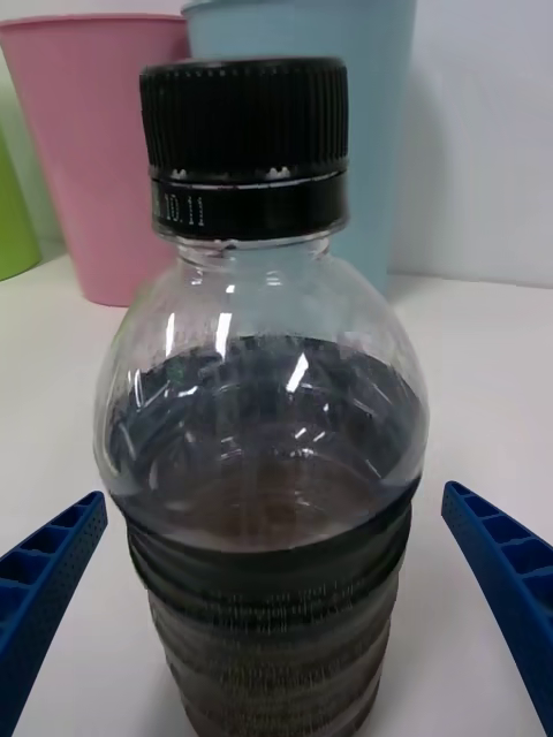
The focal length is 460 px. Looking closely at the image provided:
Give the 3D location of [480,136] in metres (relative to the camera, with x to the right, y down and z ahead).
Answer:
(0.176, -0.198, 0.376)

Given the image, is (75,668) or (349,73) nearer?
(75,668)

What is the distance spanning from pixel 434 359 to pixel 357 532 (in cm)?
27.4

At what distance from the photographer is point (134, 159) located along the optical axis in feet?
1.173

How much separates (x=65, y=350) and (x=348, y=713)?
323mm

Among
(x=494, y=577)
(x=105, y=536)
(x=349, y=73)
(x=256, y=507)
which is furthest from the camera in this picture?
(x=349, y=73)

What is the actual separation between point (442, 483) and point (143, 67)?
0.348 meters

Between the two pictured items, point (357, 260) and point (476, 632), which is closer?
point (476, 632)

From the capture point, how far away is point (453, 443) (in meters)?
0.253

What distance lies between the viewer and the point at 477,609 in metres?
0.175

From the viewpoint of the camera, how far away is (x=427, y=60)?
363 millimetres

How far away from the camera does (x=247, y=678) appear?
95mm

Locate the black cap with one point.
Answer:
[243, 136]

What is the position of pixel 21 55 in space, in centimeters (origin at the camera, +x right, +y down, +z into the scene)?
(-18.0, -22.7, 32.2)

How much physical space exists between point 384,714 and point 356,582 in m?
0.101

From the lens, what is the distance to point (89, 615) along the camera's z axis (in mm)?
180

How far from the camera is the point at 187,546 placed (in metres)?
0.074

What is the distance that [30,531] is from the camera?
0.708 ft
